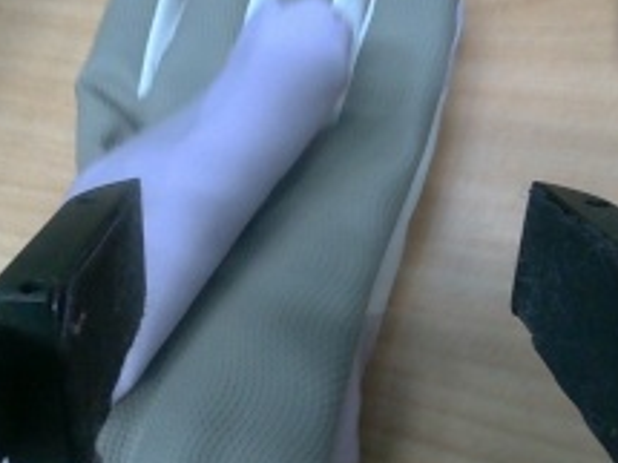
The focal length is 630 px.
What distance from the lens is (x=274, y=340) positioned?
13.6cm

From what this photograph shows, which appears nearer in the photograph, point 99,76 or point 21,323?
point 21,323

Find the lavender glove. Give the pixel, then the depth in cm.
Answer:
[265,225], 14.8 cm

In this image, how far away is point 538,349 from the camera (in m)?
0.100

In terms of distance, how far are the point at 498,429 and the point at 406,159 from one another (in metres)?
0.065

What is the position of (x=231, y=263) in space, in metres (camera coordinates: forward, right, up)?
(0.147, -0.018, -0.007)

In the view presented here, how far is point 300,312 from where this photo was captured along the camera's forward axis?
5.42 inches

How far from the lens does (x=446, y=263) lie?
164mm

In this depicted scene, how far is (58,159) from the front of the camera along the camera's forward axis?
0.209m

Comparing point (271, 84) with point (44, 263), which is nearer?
point (44, 263)

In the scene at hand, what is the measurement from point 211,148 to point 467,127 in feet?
0.255

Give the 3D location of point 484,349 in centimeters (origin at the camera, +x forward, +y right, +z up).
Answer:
(15.4, 4.2, -2.8)

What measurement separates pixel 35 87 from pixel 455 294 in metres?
0.168

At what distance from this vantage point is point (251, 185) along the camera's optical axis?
0.138 metres

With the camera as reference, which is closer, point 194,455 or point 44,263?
point 44,263

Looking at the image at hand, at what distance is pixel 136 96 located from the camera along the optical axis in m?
0.176

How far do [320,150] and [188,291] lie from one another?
0.048m

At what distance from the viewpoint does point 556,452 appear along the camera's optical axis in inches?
5.61
